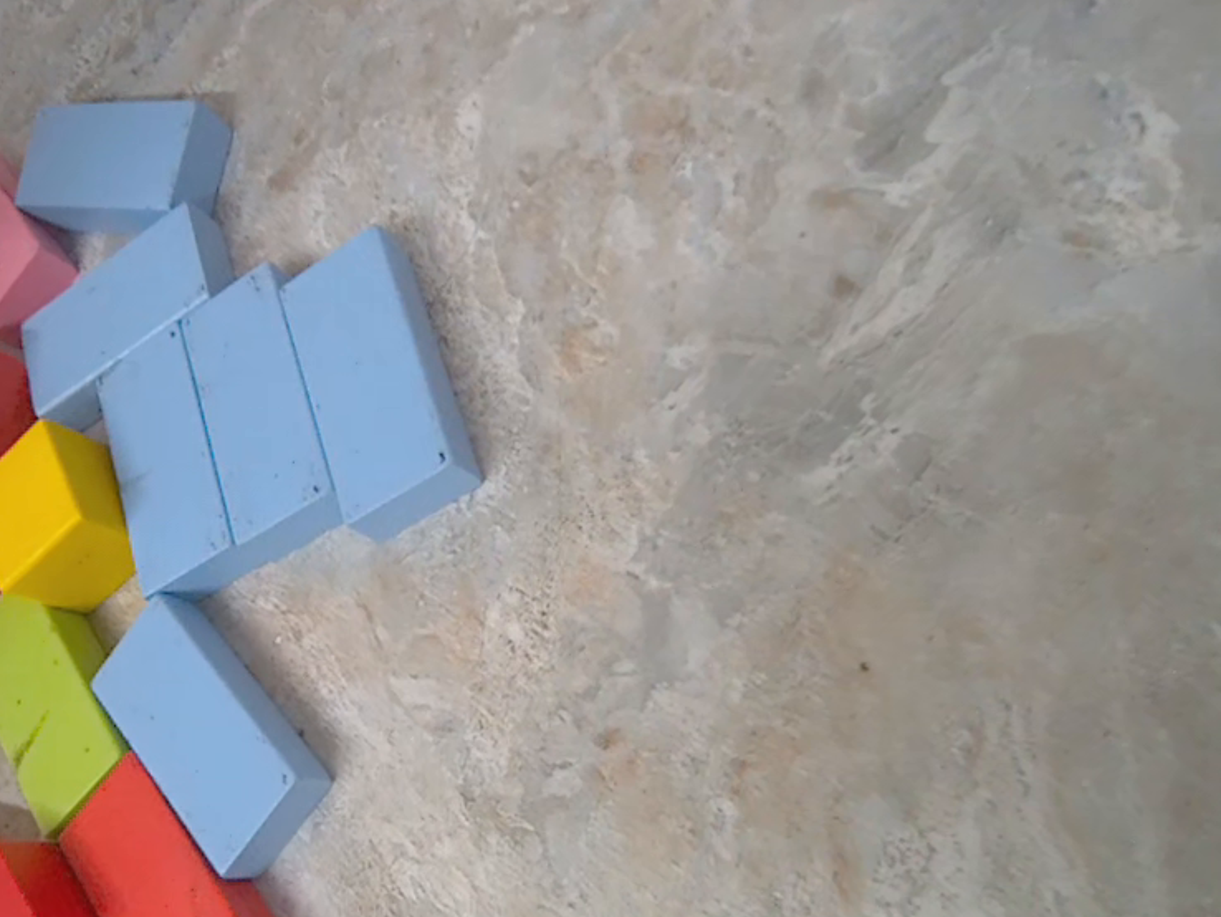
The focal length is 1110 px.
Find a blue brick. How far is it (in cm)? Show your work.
Location: (126, 158)
Opposite edges: (122, 103), (122, 234)
Apparent span = 234 - 103 = 131 px
Real span ≈ 3.4 cm
Distance = focal length · real span / apparent span = 1110 · 3.4 / 131 = 28.8 cm
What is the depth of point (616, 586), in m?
0.232
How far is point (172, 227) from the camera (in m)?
0.290
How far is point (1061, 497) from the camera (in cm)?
19.5
